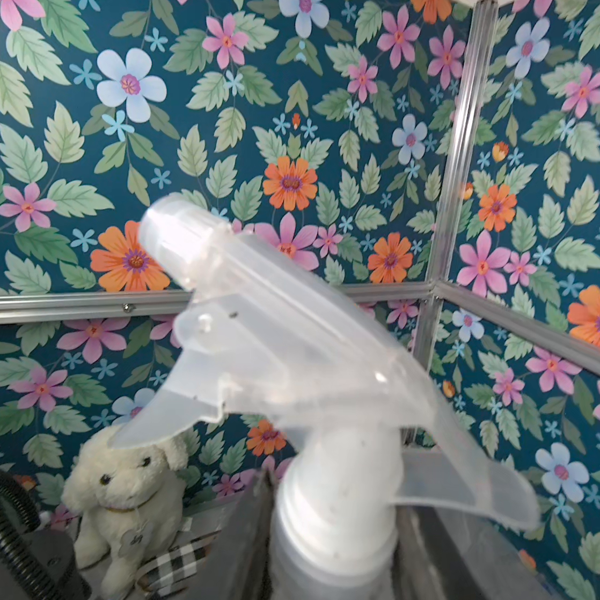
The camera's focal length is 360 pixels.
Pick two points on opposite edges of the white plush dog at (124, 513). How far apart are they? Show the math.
True size: about 18.6 cm
Opposite edges: (64, 504), (180, 523)
Size in the image = sqrt((180 - 64)^2 + (523 - 504)^2) = 118 px
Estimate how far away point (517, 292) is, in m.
0.67
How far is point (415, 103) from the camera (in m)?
0.72
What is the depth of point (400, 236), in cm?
79.1
